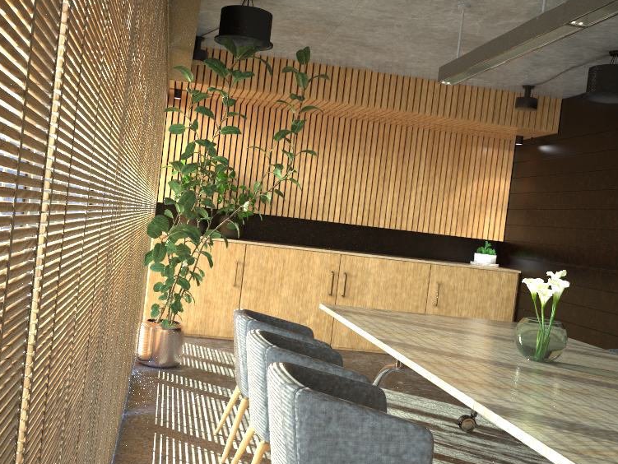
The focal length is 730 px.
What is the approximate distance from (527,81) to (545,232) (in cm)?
196

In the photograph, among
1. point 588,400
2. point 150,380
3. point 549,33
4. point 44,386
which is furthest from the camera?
point 150,380

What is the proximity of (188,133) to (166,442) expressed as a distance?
18.7 ft

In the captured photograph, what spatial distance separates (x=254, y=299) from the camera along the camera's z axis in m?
9.24

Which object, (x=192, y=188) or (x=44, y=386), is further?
(x=192, y=188)

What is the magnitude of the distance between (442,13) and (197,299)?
463cm

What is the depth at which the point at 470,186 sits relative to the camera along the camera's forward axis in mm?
10379

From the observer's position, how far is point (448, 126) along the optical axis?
981cm

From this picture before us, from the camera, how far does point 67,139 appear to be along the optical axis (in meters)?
1.19

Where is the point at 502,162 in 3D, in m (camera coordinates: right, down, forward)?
(2.73, -0.98, 10.48)

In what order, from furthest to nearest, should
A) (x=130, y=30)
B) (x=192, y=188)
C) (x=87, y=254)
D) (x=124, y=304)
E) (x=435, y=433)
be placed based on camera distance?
1. (x=192, y=188)
2. (x=435, y=433)
3. (x=124, y=304)
4. (x=130, y=30)
5. (x=87, y=254)

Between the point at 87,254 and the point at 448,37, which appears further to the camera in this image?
the point at 448,37

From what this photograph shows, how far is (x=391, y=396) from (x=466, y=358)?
311 centimetres

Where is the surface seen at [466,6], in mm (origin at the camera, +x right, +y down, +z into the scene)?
(1282, -1831, 6041)

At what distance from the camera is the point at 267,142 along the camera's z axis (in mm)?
9841

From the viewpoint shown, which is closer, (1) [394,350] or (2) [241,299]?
(1) [394,350]

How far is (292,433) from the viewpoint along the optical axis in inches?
113

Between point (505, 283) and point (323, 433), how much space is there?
24.5 feet

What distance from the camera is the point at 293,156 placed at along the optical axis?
7.16 metres

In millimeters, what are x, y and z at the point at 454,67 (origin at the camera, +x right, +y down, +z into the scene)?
(1161, -1318, 5921)

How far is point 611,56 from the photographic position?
23.5 ft

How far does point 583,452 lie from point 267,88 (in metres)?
6.83

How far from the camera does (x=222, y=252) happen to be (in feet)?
30.0
